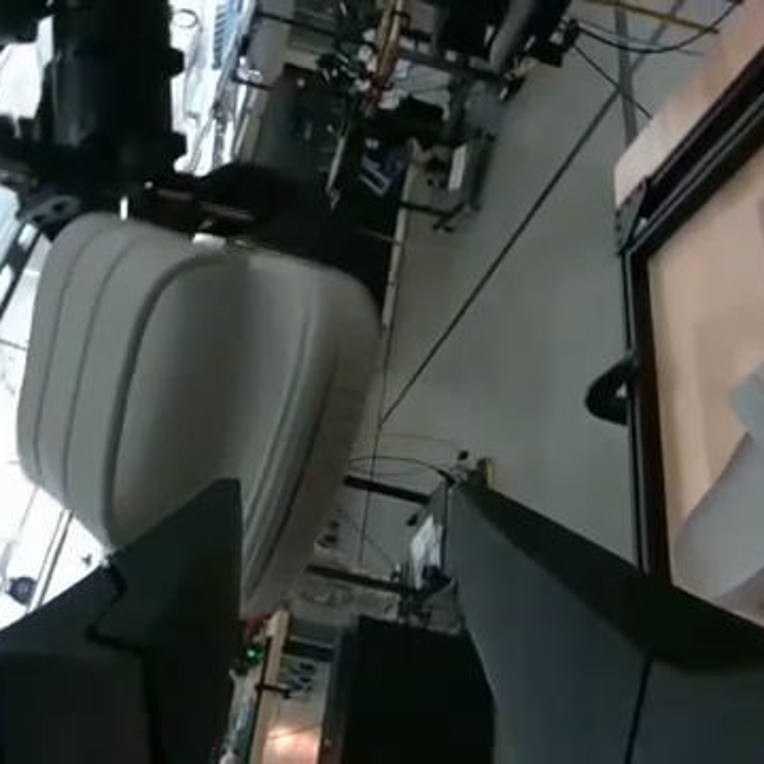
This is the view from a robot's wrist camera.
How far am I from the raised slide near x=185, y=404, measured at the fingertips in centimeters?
8.8
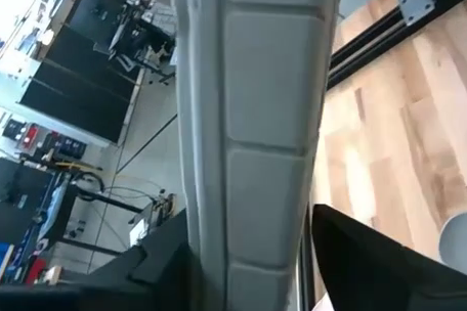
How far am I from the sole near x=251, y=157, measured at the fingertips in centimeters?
4.8
